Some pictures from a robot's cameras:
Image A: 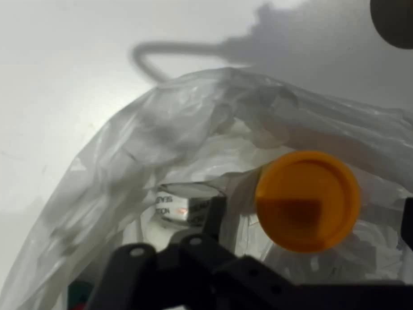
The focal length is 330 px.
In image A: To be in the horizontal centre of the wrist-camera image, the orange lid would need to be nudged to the left.
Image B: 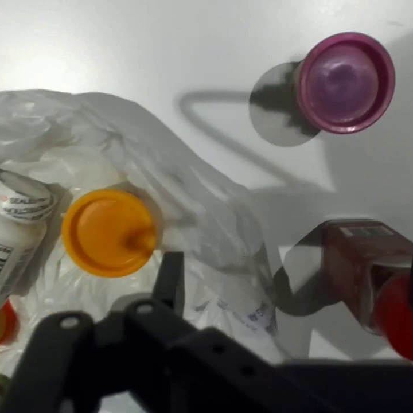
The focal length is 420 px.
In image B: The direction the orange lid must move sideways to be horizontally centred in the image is right.
